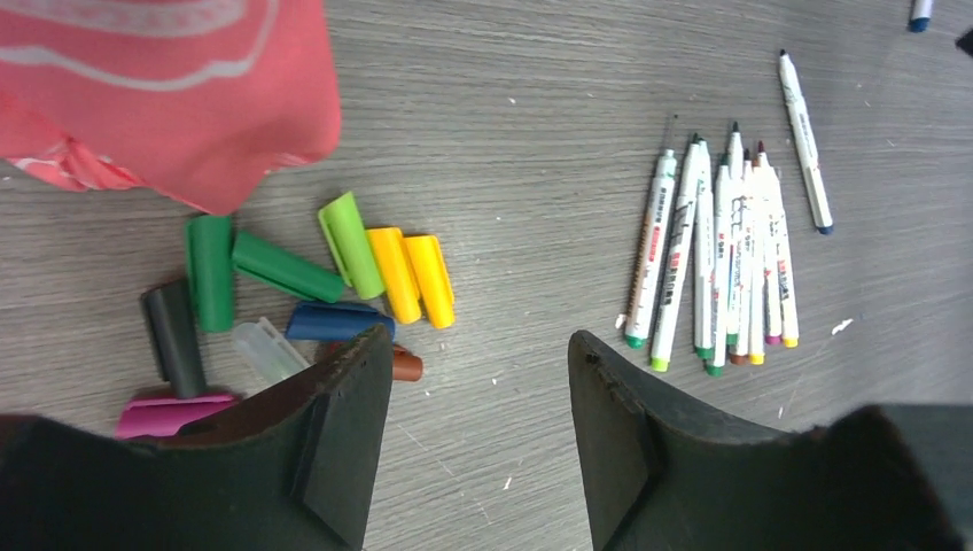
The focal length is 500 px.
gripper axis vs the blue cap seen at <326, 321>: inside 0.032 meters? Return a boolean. False
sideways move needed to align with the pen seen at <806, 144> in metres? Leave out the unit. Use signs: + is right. +0.21
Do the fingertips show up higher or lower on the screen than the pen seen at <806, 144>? Lower
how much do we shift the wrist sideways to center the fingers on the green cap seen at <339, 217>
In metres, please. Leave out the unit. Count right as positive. -0.05
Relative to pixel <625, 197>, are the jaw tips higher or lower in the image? Lower
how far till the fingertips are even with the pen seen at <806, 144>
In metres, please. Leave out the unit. 0.19
